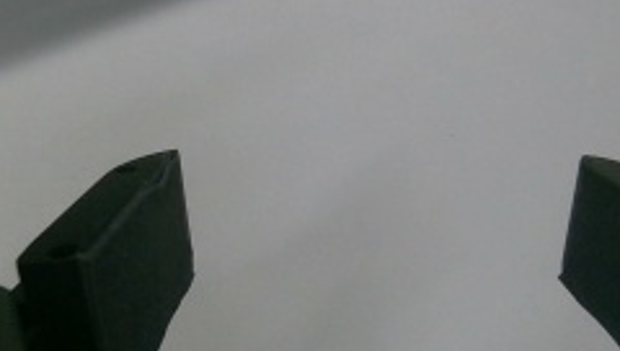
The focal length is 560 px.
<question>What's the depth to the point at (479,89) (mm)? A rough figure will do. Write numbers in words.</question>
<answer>Two hundred twenty-four millimetres</answer>
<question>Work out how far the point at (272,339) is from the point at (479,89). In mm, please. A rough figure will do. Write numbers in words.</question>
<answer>One hundred thirty-one millimetres</answer>
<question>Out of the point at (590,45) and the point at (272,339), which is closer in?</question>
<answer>The point at (272,339)</answer>
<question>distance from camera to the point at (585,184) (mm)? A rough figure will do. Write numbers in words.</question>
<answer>Ninety-seven millimetres</answer>
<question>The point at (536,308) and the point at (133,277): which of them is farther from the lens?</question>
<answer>The point at (536,308)</answer>
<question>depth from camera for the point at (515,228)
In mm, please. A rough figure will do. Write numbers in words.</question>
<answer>One hundred ninety-three millimetres</answer>
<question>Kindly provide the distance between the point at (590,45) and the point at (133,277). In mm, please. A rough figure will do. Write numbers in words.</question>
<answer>Two hundred thirty-seven millimetres</answer>
